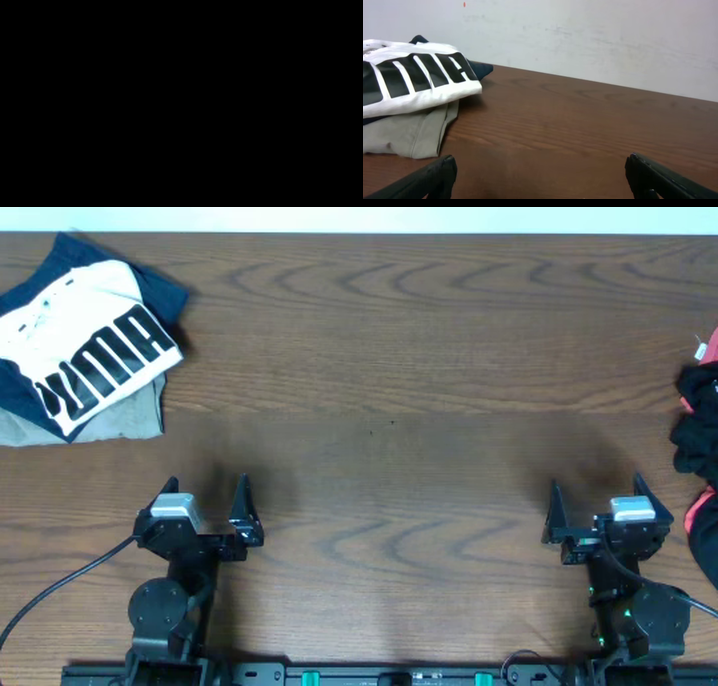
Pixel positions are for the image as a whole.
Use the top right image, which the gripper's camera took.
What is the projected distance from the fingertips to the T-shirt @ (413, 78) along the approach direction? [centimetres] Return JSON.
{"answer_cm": 18.3}

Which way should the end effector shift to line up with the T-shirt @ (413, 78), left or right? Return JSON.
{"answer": "left"}

